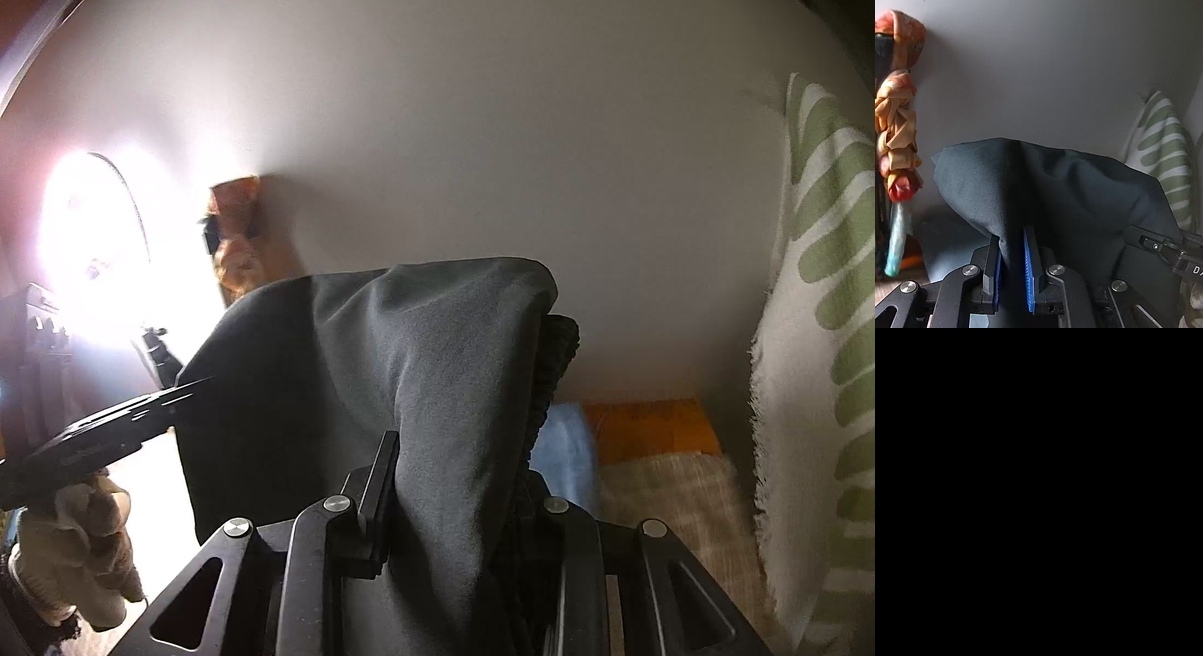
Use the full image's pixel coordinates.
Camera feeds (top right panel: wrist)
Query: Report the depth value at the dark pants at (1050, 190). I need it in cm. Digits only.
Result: 17.8
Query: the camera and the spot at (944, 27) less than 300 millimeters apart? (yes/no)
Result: Yes.
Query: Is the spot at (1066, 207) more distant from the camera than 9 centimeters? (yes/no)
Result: Yes.
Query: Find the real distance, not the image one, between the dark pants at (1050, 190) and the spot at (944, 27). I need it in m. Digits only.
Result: 0.192
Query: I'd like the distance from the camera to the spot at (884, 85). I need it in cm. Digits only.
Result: 10.6
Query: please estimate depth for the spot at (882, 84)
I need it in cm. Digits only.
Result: 10.6
